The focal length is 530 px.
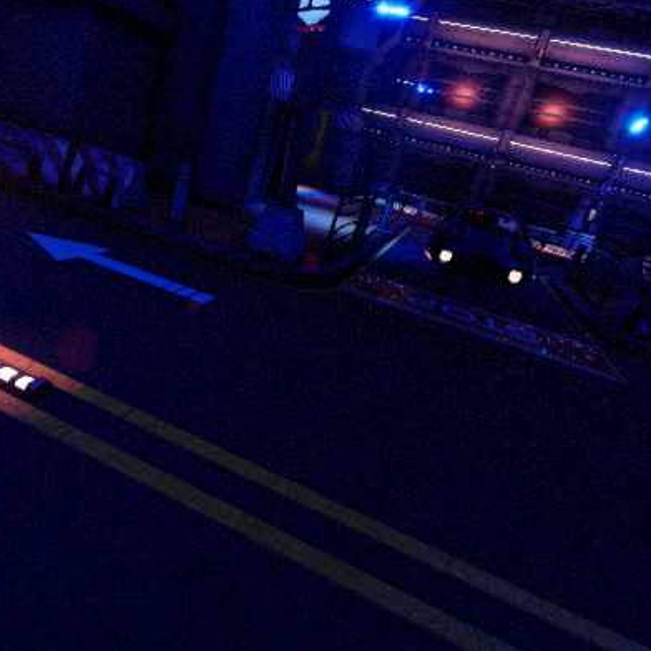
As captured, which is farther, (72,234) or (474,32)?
(474,32)

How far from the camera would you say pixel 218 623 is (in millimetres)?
2465

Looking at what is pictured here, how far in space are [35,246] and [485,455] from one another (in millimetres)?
5732

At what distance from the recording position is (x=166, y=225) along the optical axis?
29.0 feet

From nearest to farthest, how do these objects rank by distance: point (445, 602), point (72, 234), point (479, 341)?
1. point (445, 602)
2. point (72, 234)
3. point (479, 341)

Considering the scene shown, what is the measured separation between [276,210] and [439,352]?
3.49 meters

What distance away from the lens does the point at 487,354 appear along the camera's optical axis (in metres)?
7.75

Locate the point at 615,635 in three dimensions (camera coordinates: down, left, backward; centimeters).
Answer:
(168, -154, -334)

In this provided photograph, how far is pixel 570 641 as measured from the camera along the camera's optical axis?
10.4 feet

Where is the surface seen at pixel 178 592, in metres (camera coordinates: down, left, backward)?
(1.25, 0.71, -2.53)

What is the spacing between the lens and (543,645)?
10.1ft

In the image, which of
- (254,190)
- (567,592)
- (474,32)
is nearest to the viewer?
(567,592)

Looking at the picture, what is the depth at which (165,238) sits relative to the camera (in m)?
8.40

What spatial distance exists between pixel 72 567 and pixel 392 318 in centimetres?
620

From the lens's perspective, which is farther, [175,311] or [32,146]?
[32,146]

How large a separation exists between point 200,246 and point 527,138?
23.2 meters

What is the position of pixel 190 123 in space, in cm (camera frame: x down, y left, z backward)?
(-486, 327, -1205)

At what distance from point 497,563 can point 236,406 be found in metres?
2.06

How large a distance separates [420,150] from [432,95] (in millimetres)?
2822

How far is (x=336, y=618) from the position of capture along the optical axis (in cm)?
274

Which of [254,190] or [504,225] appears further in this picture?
[254,190]

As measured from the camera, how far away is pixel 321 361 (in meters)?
5.72

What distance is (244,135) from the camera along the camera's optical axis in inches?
471
